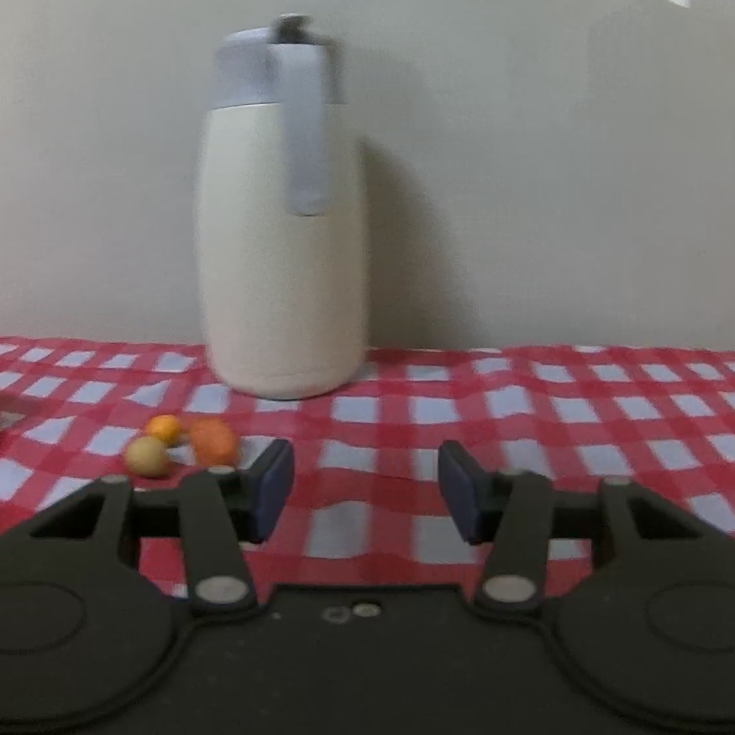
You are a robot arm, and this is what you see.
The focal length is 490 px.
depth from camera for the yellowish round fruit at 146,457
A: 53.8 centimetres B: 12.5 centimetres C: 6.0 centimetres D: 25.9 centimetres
D
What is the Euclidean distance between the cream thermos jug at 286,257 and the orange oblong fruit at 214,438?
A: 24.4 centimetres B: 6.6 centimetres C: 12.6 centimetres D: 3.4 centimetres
C
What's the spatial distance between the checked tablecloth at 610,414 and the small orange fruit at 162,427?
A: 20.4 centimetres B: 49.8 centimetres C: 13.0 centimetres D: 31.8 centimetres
D
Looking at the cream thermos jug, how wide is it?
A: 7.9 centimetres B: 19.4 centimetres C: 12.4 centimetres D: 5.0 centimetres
C
